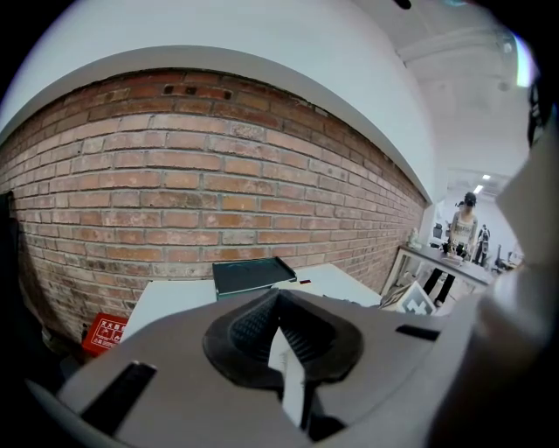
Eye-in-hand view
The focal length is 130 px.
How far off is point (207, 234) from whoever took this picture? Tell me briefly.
Roughly 39.5 cm from the viewpoint.
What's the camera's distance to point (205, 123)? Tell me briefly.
It's 31.2 cm away.
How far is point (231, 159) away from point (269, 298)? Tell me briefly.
40.7 cm
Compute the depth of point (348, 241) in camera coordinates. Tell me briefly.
Point (348, 241) sits about 69.9 cm away.
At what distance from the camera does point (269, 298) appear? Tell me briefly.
Depth: 9.1 cm.
